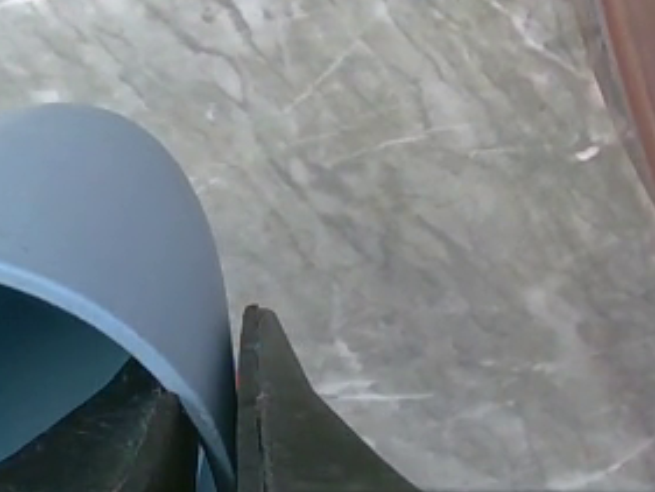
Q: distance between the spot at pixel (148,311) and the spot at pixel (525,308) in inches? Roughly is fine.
Looks like 9 in.
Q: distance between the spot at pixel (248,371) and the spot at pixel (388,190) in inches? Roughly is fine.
Looks like 8 in.
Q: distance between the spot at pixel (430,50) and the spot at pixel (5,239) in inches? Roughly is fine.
Looks like 9 in.
